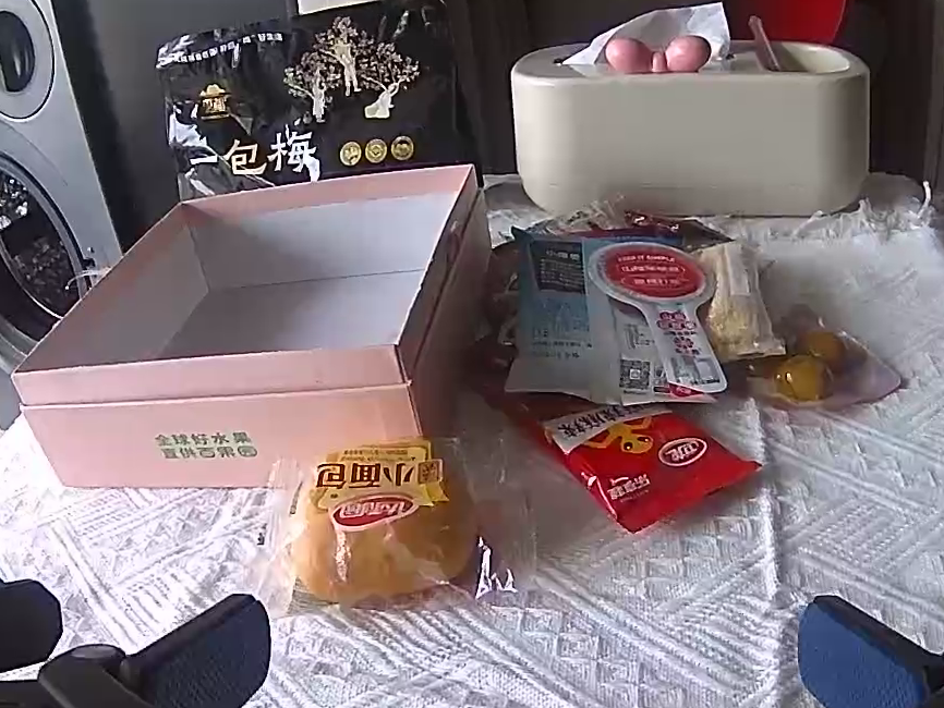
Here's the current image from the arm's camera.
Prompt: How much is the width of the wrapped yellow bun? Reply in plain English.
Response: 68 mm or so.

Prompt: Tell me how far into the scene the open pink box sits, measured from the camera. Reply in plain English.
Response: Roughly 329 mm.

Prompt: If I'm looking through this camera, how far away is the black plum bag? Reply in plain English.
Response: Its depth is about 545 mm.

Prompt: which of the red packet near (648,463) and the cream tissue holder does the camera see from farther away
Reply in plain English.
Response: Looks like the cream tissue holder.

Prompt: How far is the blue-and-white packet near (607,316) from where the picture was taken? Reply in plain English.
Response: 379 mm.

